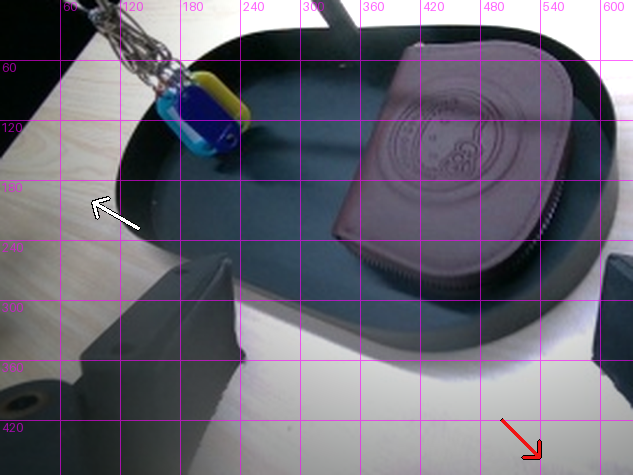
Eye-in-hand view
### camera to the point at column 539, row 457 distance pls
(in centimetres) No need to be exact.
16 centimeters

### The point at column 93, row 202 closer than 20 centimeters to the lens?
no

